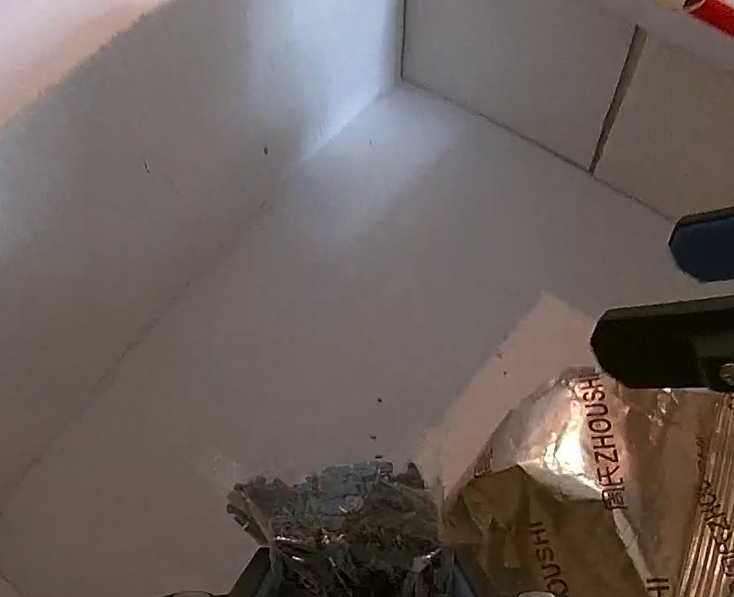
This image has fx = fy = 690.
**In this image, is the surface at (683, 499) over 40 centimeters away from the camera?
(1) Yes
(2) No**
(2)

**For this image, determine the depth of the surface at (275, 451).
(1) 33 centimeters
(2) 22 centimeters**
(2)

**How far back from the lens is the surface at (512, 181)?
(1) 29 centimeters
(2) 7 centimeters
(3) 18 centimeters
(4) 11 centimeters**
(1)

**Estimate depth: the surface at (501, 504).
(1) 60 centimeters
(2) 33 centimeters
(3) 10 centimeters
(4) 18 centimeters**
(4)

